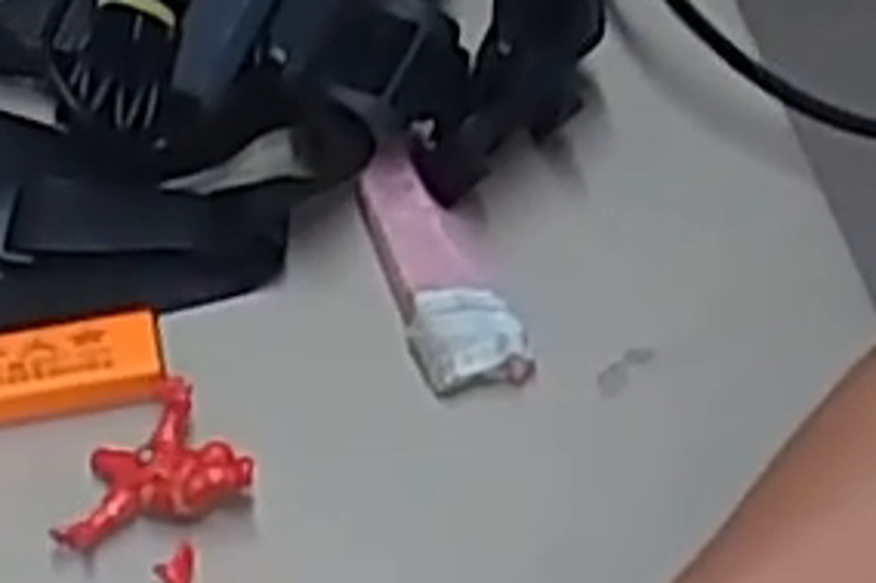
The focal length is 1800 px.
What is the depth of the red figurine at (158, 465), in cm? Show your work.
Edge pixels: (52, 536), (194, 398)
Actual span ≈ 4.8 cm
Span in the image = √((194 − 52)² + (536 − 398)²) = 198 px
Depth = focal length × actual span ÷ span in the image = 1800 × 4.8 ÷ 198 = 43.6 cm
